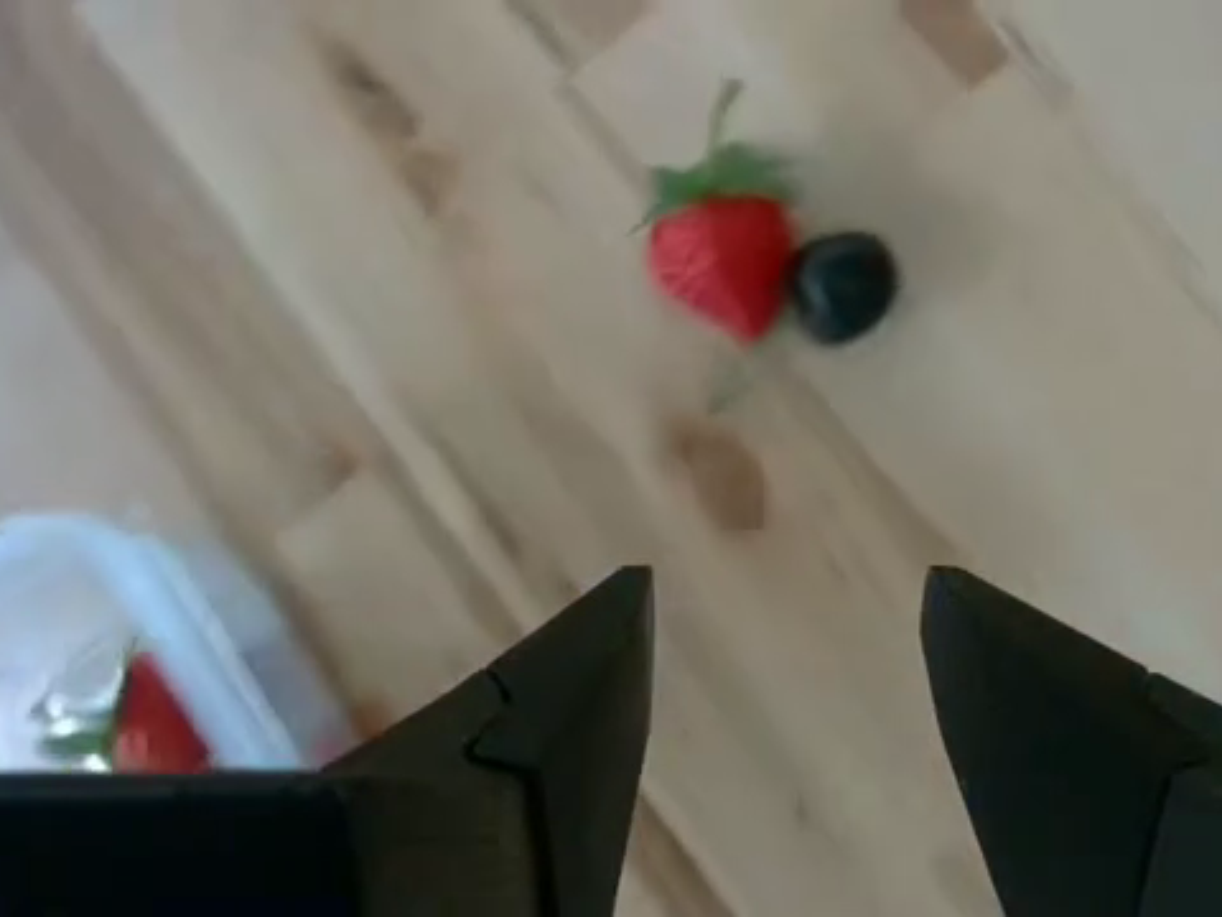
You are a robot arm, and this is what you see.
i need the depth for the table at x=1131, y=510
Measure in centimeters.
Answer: 19.2cm
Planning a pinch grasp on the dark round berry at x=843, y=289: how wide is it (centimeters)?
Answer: 2.3cm
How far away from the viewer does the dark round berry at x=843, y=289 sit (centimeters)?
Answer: 17.6cm
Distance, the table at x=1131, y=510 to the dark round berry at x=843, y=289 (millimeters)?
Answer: 86mm
